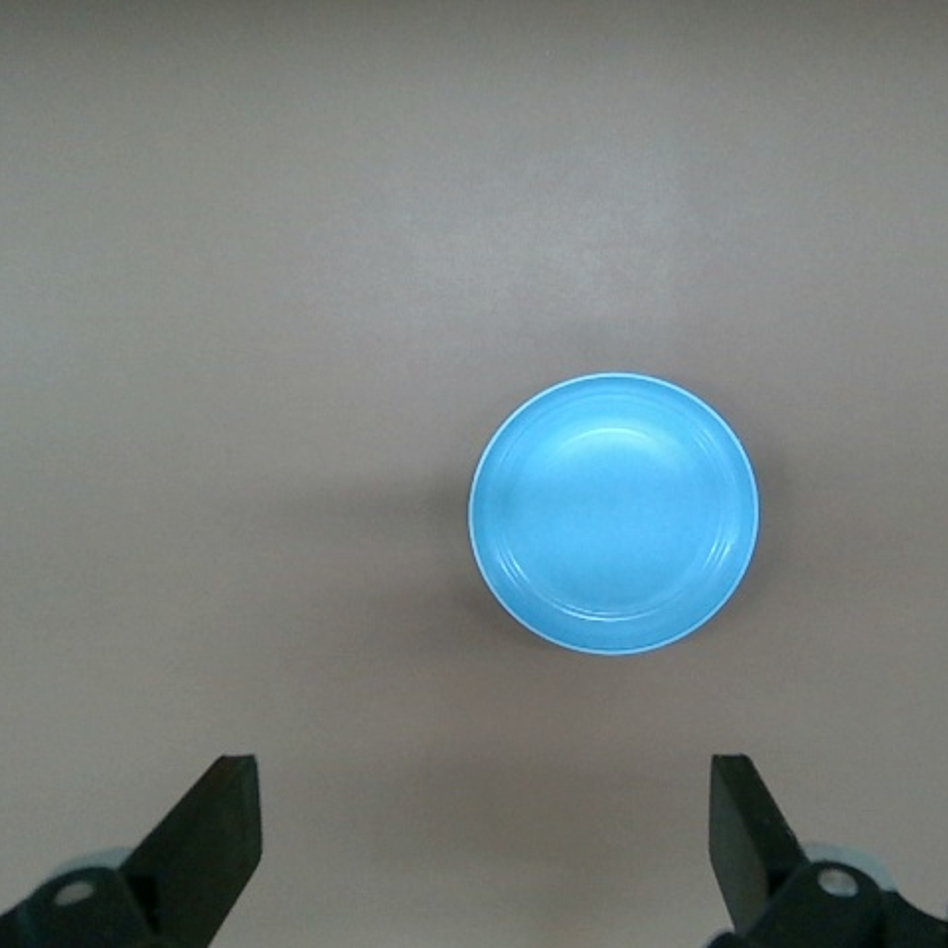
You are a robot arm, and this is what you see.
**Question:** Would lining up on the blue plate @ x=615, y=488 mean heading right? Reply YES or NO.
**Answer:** YES

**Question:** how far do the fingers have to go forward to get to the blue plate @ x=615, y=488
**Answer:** Approximately 381 mm

